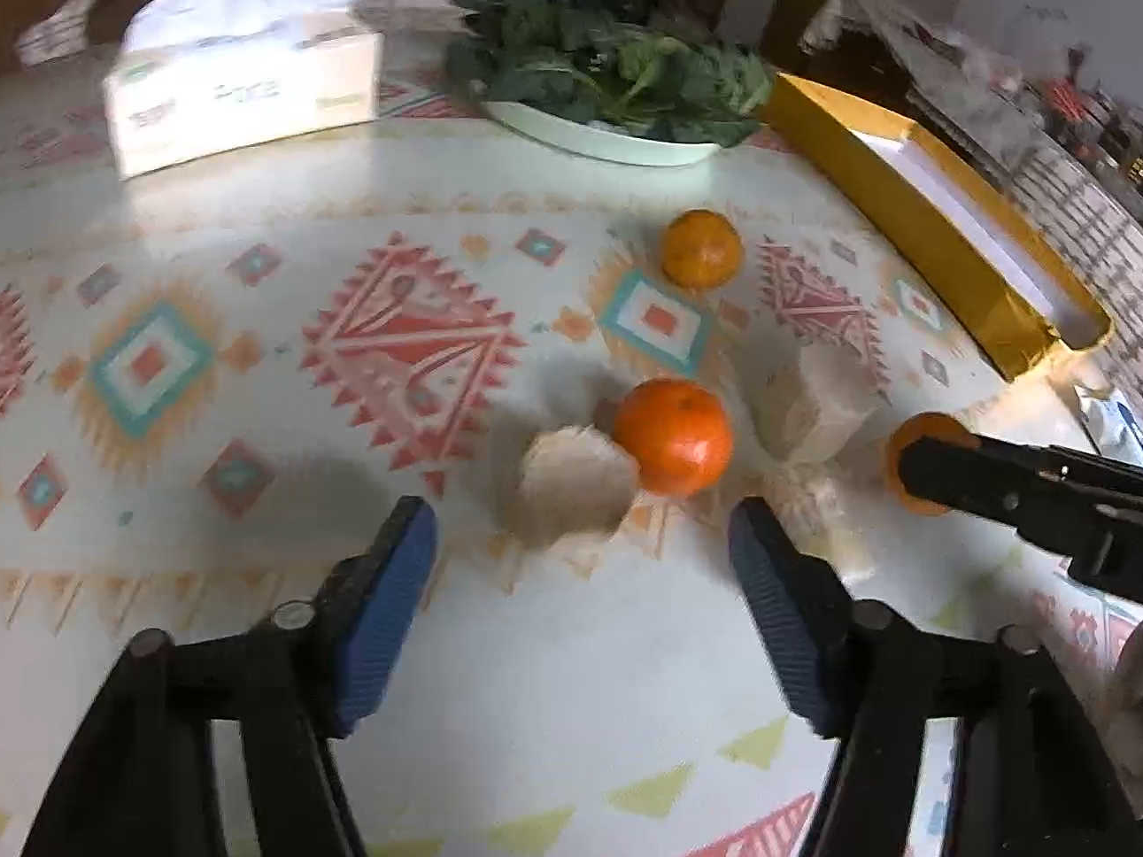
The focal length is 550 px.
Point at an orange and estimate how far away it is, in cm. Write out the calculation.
Location: (672, 423)
Edges: (643, 383), (707, 486)
Size in the image = √((707 - 643)² + (486 - 383)²) = 121 px
Actual size ≈ 3.3 cm
Depth = focal length · actual size / size in the image = 550 · 3.3 / 121 = 15.0 cm
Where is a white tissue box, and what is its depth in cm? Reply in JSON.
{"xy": [175, 104], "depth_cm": 17.1}
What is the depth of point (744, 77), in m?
0.296
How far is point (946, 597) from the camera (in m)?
0.148
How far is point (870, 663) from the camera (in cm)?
6.3
